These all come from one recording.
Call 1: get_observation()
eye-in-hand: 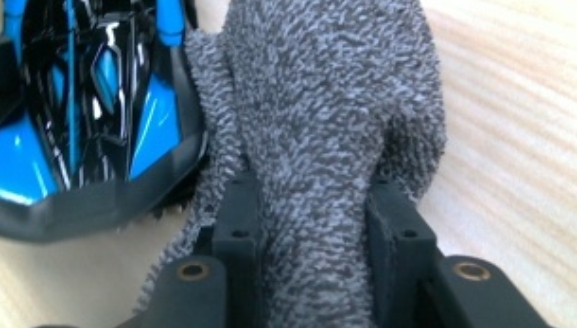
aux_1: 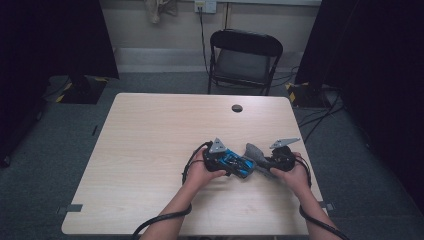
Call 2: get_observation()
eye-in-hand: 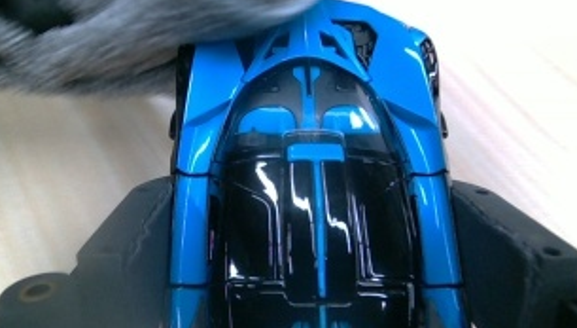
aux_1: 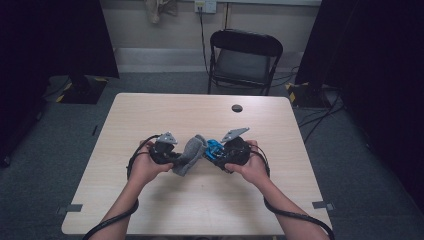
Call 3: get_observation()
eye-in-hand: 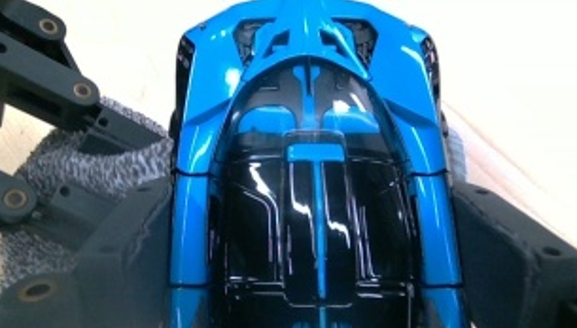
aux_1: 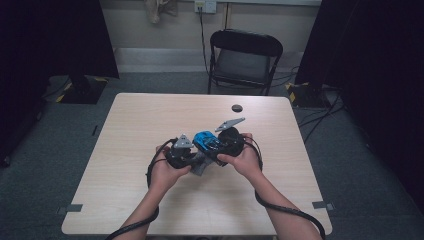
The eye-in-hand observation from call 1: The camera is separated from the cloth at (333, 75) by 0.078 m.
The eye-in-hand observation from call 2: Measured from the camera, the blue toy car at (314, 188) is 0.079 m away.
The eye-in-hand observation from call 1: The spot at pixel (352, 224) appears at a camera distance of 0.072 m.
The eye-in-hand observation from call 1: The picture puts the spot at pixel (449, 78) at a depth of 0.145 m.
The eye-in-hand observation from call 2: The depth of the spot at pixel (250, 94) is 0.089 m.
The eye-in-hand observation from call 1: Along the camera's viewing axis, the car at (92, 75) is 0.114 m out.
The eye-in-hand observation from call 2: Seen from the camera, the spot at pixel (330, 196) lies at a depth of 0.078 m.
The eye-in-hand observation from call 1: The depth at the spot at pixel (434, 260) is 0.065 m.
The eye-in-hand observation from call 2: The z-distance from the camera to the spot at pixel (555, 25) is 0.234 m.
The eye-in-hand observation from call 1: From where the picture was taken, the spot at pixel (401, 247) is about 0.063 m away.
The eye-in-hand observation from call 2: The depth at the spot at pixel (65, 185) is 0.180 m.
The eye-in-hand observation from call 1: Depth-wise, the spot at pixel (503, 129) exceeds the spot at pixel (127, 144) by 0.028 m.
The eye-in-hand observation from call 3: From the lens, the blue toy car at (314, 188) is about 0.081 m away.
